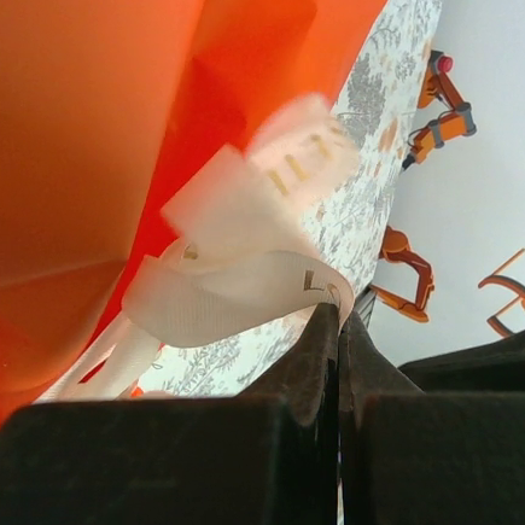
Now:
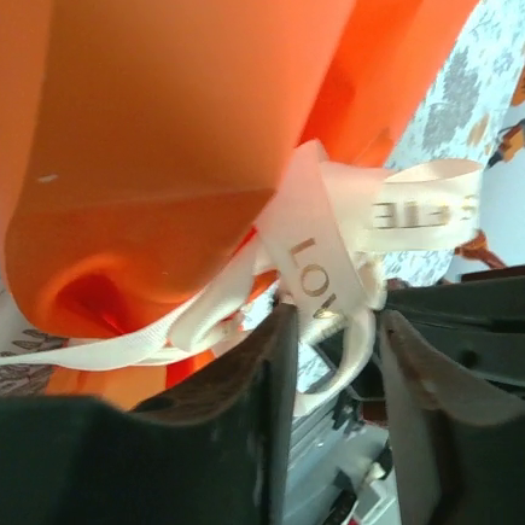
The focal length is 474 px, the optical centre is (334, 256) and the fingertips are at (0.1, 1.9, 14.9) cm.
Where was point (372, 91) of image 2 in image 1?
[270, 111]
